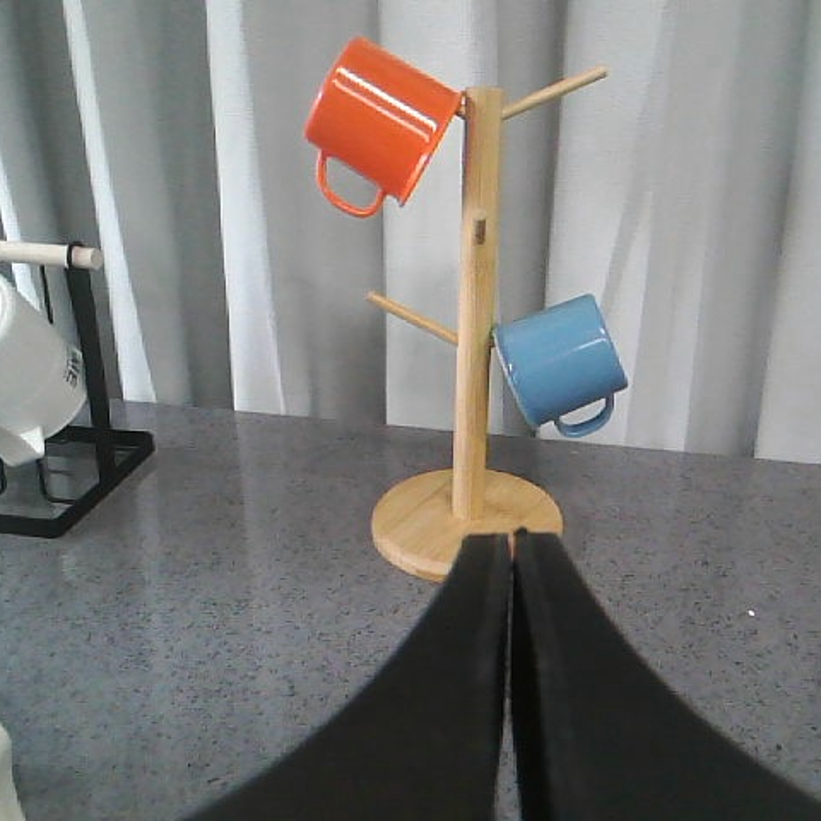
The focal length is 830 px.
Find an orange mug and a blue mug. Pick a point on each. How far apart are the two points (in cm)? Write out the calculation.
Orange mug: pixel (373, 117), depth ≈ 45.3 cm
Blue mug: pixel (560, 363), depth ≈ 50.4 cm
Offset across the image ≈ 16.6 cm
Depth offset = 50.4 − 45.3 = 5.1 cm
Straight-line distance = √(offset across the image² + depth offset²) = √(16.6² + 5.1²) = 17.4 cm
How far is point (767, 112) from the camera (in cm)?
60.1
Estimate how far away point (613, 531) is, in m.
0.587
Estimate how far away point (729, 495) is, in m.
0.639
